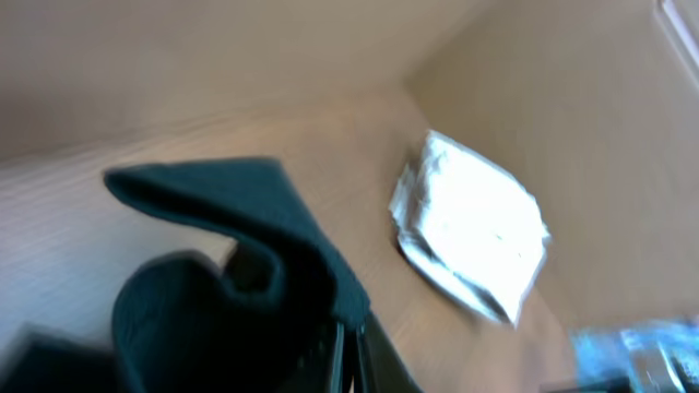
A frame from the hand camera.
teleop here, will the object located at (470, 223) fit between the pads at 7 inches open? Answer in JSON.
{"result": false}
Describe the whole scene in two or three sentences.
A dark, bluish-black piece of fabric is bunched up in the lower left foreground, above a blurry brown surface. A bright white, folded-looking bundle lies to the right of it. Part of a light blue and white item shows in the lower right corner.
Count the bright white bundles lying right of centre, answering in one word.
One
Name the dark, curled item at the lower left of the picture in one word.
Fabric
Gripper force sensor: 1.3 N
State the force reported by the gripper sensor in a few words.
1.3 N
